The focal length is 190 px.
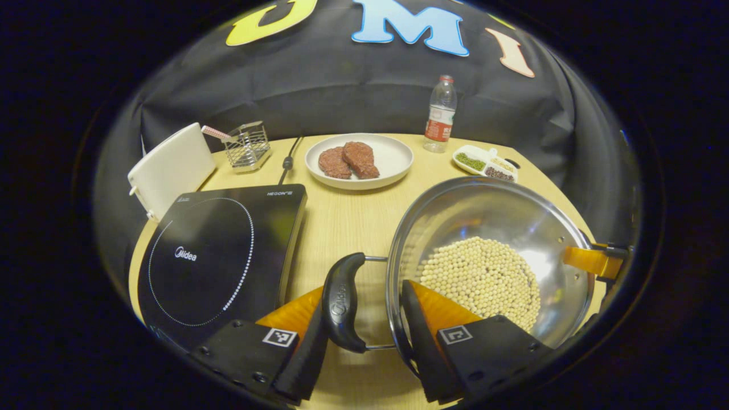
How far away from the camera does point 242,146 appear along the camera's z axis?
341 millimetres

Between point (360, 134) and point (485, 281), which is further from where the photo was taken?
point (360, 134)

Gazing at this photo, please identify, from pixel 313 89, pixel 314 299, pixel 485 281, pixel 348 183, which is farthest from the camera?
pixel 313 89

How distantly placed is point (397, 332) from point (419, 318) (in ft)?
0.059

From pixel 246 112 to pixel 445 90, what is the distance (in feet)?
1.848

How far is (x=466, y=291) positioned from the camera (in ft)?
0.529

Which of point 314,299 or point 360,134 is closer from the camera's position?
point 314,299

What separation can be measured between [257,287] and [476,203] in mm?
262

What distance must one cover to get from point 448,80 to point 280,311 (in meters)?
0.520

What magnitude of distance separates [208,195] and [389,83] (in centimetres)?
53.8

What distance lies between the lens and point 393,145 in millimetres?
389

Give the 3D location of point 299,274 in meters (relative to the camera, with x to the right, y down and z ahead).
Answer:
(-0.076, 0.090, 0.193)

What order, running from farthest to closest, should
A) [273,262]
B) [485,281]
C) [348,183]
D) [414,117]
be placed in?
[414,117] → [348,183] → [485,281] → [273,262]

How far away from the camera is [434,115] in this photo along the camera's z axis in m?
0.352

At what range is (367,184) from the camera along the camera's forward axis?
27.7 centimetres

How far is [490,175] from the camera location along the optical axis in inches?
12.66

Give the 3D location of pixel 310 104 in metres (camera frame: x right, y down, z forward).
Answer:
(-0.157, -0.343, 0.436)

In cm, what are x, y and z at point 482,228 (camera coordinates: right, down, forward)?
(16.4, 3.1, 21.2)

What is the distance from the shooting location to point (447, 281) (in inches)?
6.84

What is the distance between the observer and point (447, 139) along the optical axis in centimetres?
39.2

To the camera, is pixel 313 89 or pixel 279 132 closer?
pixel 313 89

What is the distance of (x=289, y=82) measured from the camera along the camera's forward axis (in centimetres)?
36.9

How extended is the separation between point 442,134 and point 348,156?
0.234 m
